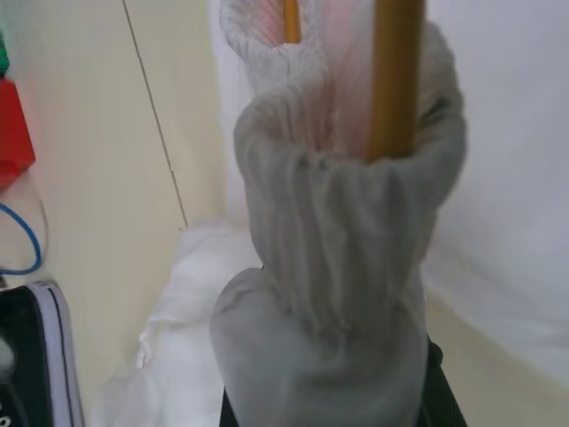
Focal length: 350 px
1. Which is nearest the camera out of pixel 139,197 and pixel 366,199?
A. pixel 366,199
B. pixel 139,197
A. pixel 366,199
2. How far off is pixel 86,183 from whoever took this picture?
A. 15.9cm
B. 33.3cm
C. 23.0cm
B. 33.3cm
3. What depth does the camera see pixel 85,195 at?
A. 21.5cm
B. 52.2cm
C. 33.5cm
C. 33.5cm
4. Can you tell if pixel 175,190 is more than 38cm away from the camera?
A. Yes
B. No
B. No
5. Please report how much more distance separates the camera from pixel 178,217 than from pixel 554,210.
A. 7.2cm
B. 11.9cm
B. 11.9cm
